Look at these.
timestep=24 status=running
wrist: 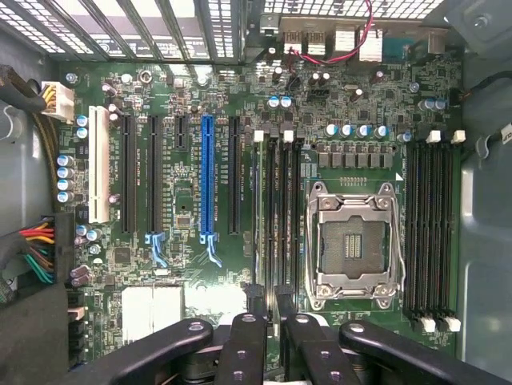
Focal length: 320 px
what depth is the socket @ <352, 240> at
9.9 inches

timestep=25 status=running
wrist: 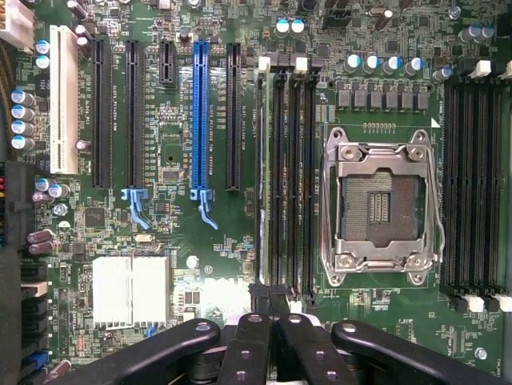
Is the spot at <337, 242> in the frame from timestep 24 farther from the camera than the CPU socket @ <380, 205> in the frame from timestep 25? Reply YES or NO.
YES

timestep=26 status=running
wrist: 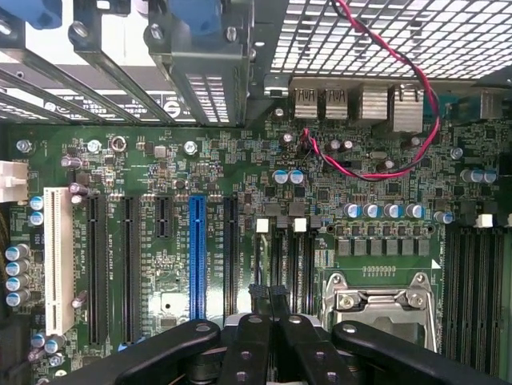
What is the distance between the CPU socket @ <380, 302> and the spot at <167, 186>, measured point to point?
6.0 inches

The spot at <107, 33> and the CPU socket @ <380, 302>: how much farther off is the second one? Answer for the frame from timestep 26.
4.4 inches

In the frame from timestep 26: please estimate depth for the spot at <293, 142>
7.8 inches

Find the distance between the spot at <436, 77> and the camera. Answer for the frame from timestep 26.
6.4 inches

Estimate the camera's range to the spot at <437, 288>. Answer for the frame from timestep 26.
8.1 inches

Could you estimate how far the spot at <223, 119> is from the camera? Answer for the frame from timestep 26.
6.9 inches

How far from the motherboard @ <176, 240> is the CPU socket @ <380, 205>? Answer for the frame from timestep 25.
5.3 inches

